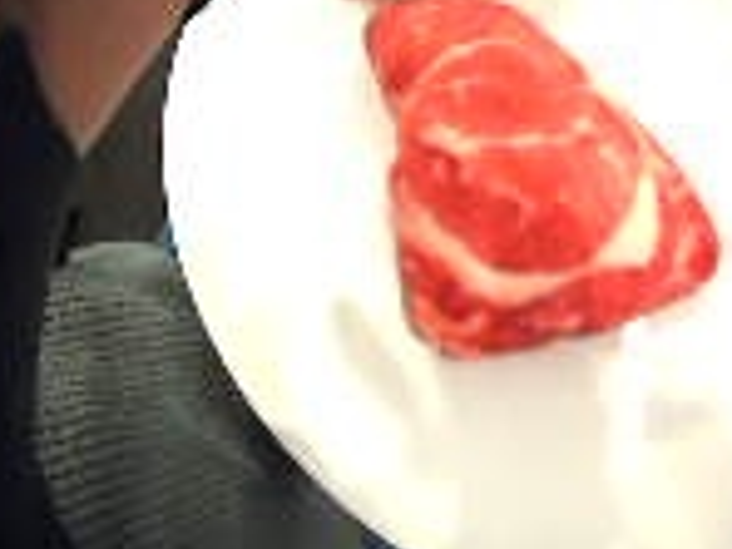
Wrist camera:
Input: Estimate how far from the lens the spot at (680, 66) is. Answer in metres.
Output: 0.173 metres
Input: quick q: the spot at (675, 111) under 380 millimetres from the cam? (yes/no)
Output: yes
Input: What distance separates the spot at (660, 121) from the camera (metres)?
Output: 0.173 metres
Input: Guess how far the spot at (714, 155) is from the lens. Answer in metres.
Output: 0.160 metres
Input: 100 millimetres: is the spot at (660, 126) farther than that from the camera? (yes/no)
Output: yes
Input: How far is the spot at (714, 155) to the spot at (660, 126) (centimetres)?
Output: 3.8 centimetres
